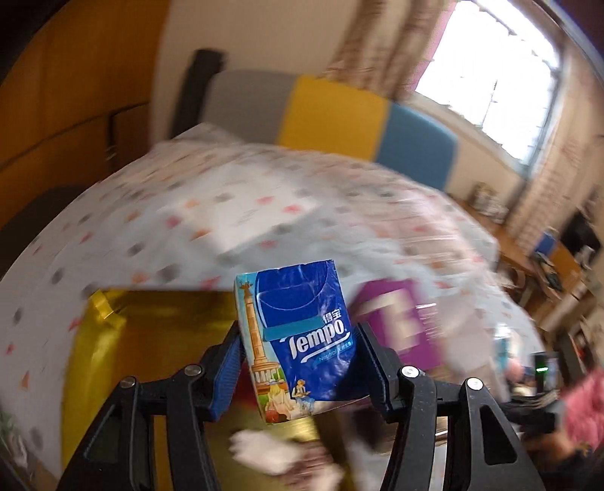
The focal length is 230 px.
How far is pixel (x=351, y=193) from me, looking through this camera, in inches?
It's about 27.9 in away.
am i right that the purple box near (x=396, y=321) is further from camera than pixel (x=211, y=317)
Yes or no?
no
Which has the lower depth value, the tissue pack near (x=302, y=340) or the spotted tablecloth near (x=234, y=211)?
The tissue pack is the nearer one.
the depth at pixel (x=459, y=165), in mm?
Somewhere near 1041 mm.
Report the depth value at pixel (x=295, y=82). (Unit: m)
Looks like 0.727 m.
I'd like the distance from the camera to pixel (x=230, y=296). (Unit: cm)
Pixel (x=230, y=296) sits about 26.4 cm away.
